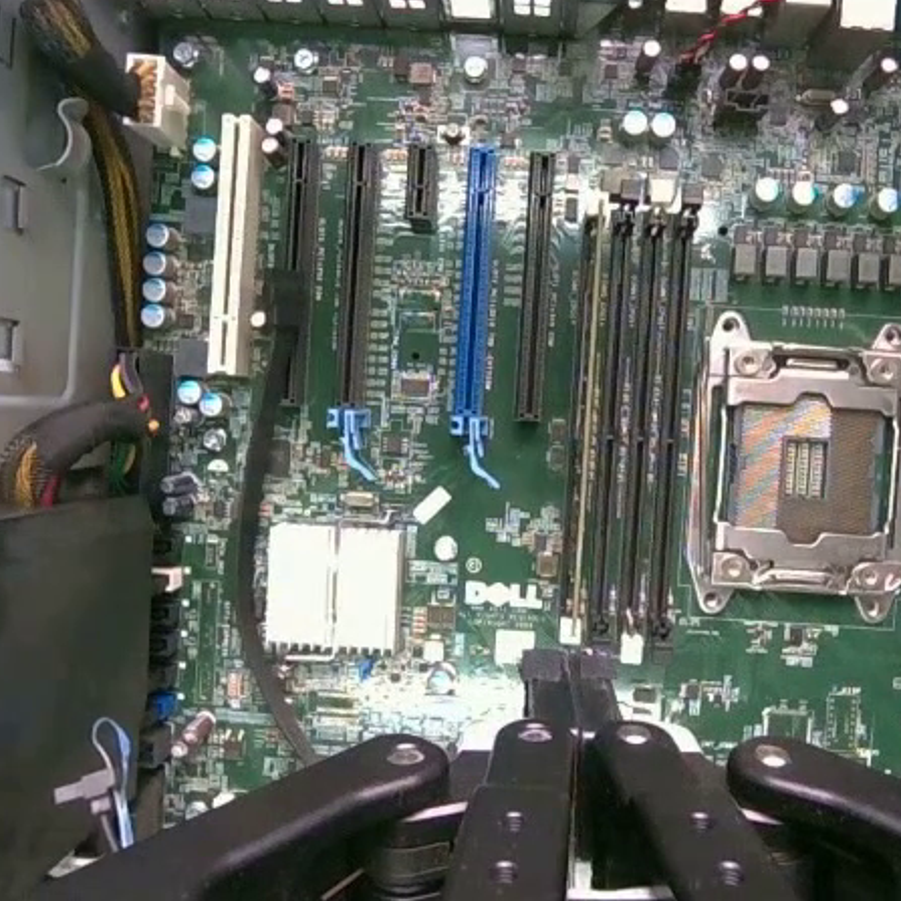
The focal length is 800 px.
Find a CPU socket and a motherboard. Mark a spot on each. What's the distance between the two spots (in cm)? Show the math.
CPU socket: at (805, 446), depth: about 27.1 cm
Motherboard: at (611, 406), depth: about 27.0 cm
Gap across the image: about 6.8 cm
Depth gap = 27.1 - 27.0 = 0.1 cm
Straight-line distance = sqrt(gap across the image^2 + depth gap^2) = sqrt(6.8^2 + 0.1^2) = 6.8 cm
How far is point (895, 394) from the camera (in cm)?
26.7
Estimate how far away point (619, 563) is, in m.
0.272
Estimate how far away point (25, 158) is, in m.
0.219
